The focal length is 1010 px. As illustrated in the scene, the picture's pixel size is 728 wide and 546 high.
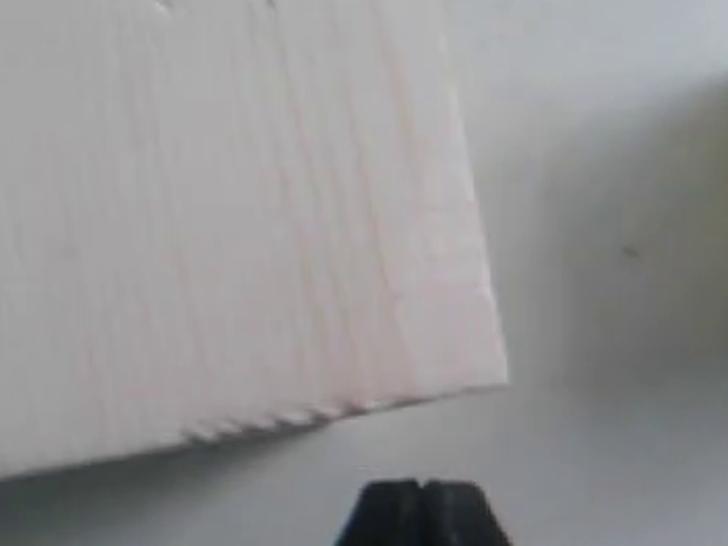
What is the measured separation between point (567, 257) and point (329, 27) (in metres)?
0.104

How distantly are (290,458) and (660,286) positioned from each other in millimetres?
83

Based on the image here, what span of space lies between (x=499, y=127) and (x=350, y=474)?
0.074 meters

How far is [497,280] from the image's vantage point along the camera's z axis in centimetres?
19.4

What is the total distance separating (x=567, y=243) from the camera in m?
0.199

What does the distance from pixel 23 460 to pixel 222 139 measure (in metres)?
0.035

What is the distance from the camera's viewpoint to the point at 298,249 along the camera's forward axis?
0.102 metres

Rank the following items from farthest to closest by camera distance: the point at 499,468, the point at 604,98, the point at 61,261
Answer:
the point at 604,98 → the point at 499,468 → the point at 61,261

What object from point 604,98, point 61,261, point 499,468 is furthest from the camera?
point 604,98

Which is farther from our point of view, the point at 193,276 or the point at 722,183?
the point at 722,183

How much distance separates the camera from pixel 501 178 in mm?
198

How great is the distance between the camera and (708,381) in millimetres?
202

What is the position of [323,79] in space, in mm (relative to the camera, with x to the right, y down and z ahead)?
(-4, -20, 106)

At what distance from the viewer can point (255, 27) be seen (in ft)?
0.347

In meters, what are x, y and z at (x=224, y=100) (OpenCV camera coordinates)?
(-0.014, -0.017, 0.103)

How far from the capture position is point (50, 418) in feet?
0.306

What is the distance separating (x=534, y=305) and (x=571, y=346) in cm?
1.1

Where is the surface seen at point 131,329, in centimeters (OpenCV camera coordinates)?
(-2.2, 0.5, 9.6)

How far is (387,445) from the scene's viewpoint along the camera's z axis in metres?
0.183

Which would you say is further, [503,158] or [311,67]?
[503,158]

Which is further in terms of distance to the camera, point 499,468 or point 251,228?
point 499,468

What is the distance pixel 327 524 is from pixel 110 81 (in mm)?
100

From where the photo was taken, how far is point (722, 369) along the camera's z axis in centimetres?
20.3
